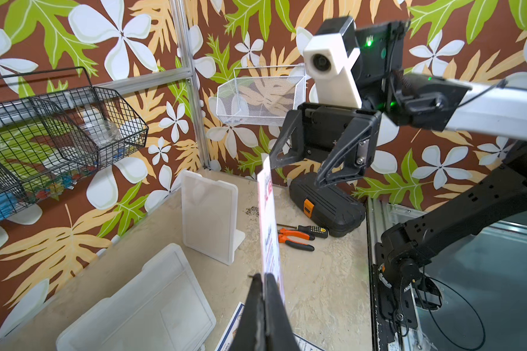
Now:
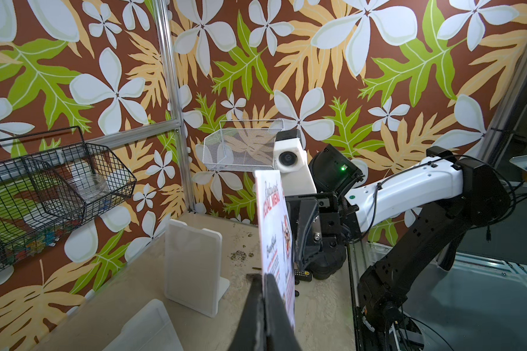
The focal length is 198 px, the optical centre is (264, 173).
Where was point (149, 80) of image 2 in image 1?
[155, 18]
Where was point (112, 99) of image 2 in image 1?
[116, 39]
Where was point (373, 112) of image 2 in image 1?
[415, 52]
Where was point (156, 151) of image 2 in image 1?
[168, 103]
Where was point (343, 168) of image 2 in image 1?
moved
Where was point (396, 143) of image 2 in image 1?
hidden
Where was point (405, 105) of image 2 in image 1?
[459, 41]
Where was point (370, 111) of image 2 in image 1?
[412, 51]
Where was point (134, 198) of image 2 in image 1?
[150, 151]
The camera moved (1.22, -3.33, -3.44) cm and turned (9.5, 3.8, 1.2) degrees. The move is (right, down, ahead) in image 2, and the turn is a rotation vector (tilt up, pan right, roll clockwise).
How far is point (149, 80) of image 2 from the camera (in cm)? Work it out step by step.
In image 1: (155, 18)
Lens distortion: small, but non-square pixels can throw off triangulation
Estimated depth ≈ 68.9 cm
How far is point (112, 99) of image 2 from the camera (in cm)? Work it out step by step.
In image 1: (116, 39)
Lens distortion: small, but non-square pixels can throw off triangulation
Estimated depth ≈ 57.7 cm
